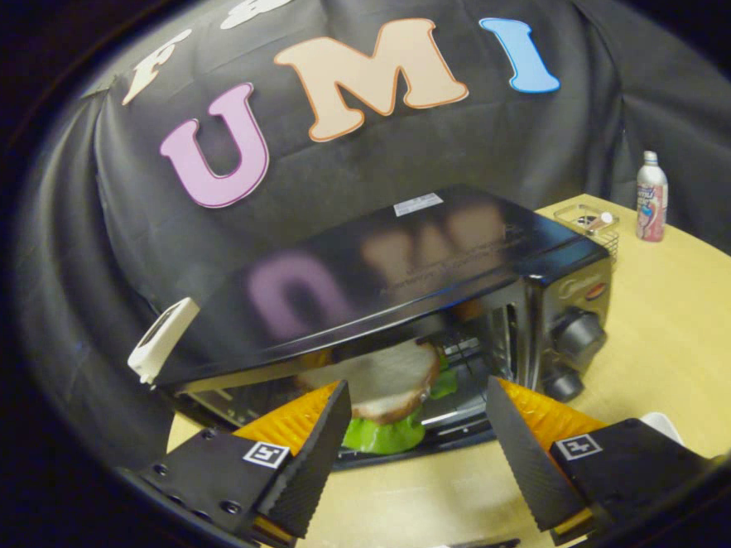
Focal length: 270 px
(1) Which is closer to the camera if you compare the white label at x=417, y=204 and the black toaster oven at x=396, y=301?
Solution: Going with the black toaster oven.
(2) How far back from the lens is the spot at pixel x=283, y=226 in centimeters?
Solution: Somewhere near 61.7 cm.
(3) Checking: how far is the spot at pixel x=626, y=233 from my camera right now in centimeters?
Solution: Estimated at 35.2 cm.
